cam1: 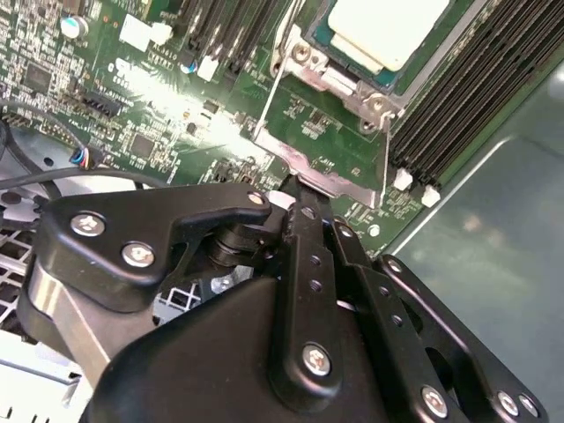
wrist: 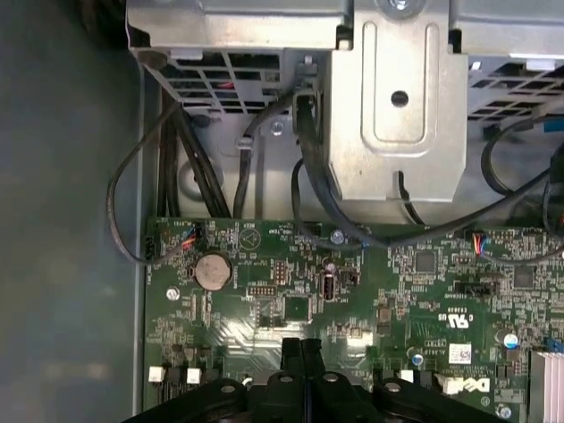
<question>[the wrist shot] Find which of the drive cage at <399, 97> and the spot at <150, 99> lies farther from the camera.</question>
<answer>the spot at <150, 99></answer>
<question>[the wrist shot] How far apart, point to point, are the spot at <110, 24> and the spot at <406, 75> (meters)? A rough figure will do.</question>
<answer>0.12 m</answer>
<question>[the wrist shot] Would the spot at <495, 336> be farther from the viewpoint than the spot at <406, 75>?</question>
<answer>yep</answer>
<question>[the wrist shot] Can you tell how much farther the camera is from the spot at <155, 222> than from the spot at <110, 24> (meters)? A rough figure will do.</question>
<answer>0.06 m</answer>
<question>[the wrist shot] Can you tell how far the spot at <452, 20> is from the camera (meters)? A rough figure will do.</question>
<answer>0.13 m</answer>
